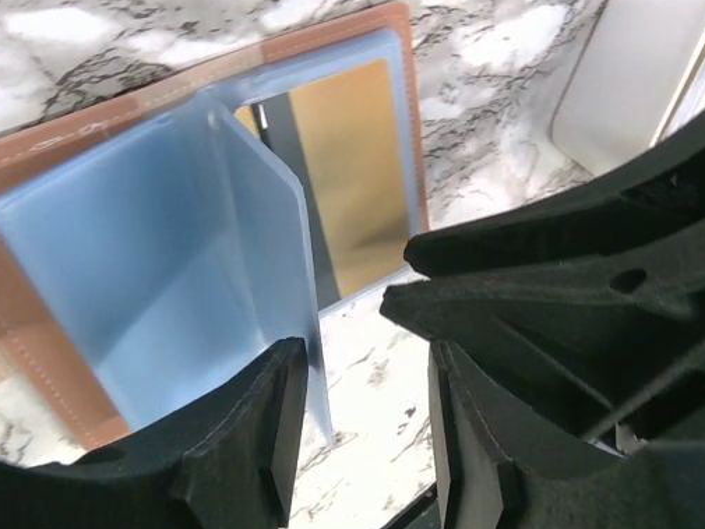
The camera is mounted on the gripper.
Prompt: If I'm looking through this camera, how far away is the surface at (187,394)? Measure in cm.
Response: 19.2 cm, roughly.

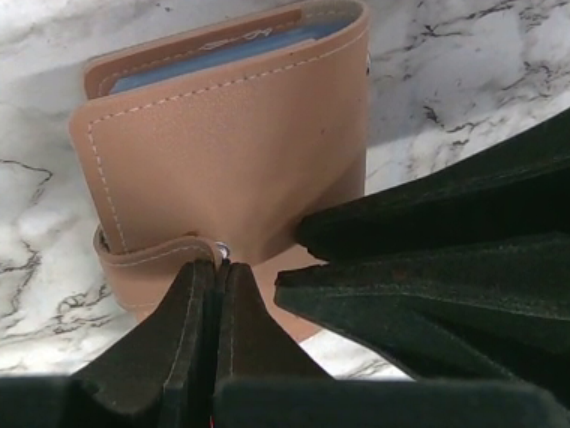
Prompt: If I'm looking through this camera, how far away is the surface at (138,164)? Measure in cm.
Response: 13.0 cm, roughly.

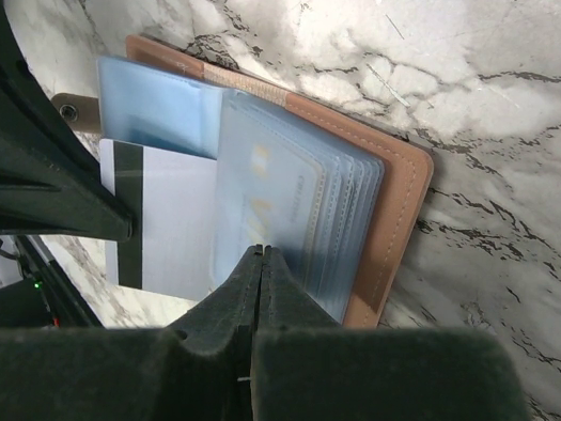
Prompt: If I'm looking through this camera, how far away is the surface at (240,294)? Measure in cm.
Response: 9.8 cm, roughly.

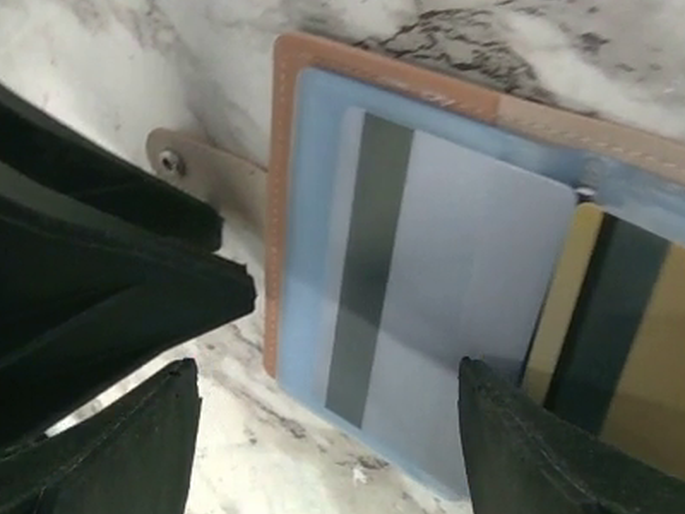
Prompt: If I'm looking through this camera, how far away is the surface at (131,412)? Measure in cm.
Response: 10.9 cm, roughly.

